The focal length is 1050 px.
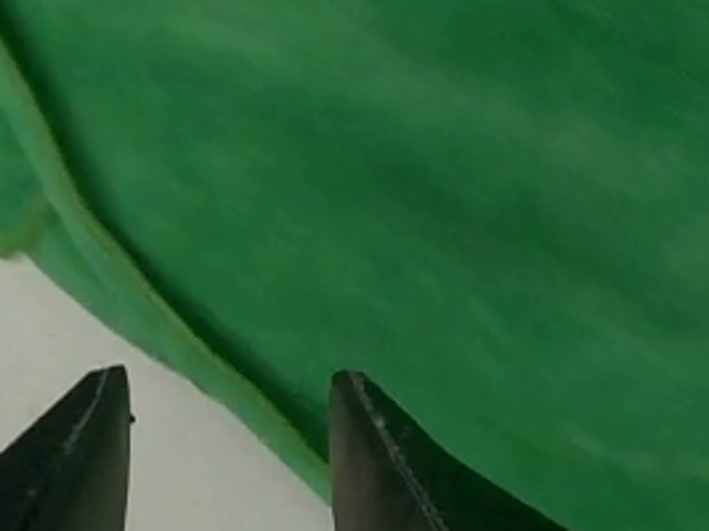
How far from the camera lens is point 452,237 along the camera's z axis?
0.730 feet

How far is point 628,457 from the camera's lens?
0.746 feet

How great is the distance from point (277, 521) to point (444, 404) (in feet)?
0.239

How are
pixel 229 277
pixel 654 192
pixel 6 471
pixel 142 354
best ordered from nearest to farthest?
pixel 6 471 < pixel 654 192 < pixel 229 277 < pixel 142 354

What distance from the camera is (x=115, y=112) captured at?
248 millimetres

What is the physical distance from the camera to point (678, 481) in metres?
0.225

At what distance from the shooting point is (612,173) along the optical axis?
217 mm

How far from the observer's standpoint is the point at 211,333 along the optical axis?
249 mm

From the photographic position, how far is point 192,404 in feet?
0.932

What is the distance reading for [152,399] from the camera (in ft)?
0.947

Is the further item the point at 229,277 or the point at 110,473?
the point at 229,277

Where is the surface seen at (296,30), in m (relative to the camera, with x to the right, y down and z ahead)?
(-0.013, -0.052, 0.232)

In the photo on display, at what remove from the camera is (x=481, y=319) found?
0.744 feet

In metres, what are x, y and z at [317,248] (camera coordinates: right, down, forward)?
(-0.009, -0.004, 0.233)

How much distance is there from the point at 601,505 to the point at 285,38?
12.2 cm

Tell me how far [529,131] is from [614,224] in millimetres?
25

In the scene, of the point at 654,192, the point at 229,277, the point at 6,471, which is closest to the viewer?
the point at 6,471

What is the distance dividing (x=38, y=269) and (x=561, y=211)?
0.154 metres

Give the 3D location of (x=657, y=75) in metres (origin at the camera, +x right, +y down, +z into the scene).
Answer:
(0.059, -0.037, 0.213)

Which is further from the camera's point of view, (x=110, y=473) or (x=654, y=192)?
(x=654, y=192)

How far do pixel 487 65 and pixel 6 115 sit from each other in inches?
5.04

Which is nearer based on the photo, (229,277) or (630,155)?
(630,155)

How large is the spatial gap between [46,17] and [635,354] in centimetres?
15.7
